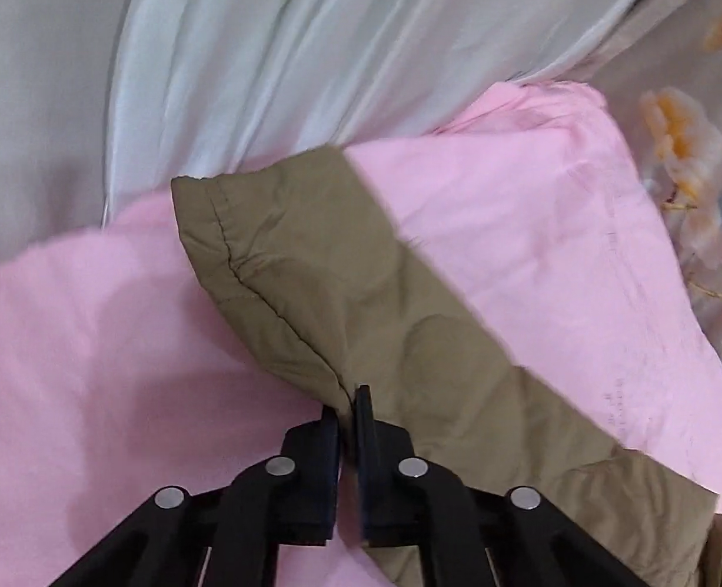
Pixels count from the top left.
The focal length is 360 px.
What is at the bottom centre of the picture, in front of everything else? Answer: It is a black two-fingered gripper.
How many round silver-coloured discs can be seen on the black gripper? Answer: There are four round silver-coloured discs on the gripper.
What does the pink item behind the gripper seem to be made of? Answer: It seems to be made of soft fabric.
Quick one: depth of the surface at (635, 179) (millimetres)? Roughly is fine. Digits only. Answer: 336
